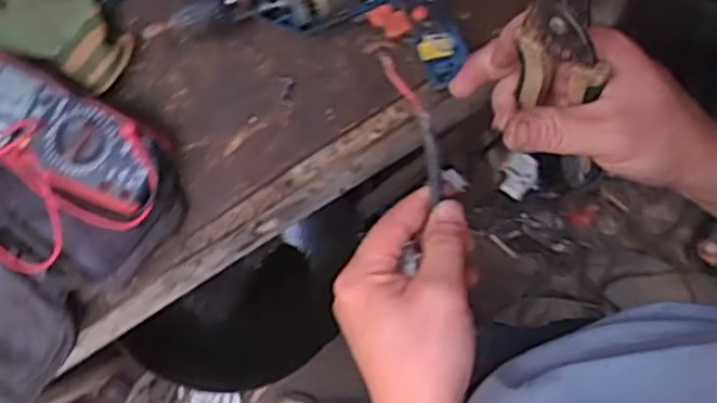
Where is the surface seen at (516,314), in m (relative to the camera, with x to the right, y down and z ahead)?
(0.300, 0.218, 1.475)

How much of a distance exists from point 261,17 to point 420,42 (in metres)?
0.147

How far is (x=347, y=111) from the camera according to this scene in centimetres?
68.1

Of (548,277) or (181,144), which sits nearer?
(181,144)

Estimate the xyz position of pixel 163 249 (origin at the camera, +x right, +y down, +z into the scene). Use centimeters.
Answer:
(-17.5, 4.3, 64.3)

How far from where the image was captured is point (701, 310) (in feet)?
1.754

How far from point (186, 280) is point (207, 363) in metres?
0.185

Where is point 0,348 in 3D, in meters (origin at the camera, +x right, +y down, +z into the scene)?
(-0.302, 0.124, 0.602)

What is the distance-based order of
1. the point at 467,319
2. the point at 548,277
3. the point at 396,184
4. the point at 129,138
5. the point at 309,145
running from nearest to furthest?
the point at 467,319, the point at 129,138, the point at 309,145, the point at 396,184, the point at 548,277

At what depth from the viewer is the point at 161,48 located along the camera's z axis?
2.197 feet

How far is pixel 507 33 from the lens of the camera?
41.7 cm

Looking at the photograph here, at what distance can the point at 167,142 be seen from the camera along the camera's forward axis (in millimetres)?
632

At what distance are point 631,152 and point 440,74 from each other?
30.2cm

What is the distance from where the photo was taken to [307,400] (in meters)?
1.369

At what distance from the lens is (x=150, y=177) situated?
2.001ft

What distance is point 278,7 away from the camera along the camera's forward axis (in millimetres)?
660

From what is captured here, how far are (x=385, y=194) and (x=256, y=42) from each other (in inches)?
12.93

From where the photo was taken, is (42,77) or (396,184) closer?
(42,77)

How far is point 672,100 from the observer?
0.395 metres

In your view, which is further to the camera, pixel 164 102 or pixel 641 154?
pixel 164 102

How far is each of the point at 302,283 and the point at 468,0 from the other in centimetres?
43.3

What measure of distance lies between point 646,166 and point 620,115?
0.032 m

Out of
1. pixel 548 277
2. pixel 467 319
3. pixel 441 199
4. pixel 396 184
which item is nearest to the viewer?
pixel 467 319
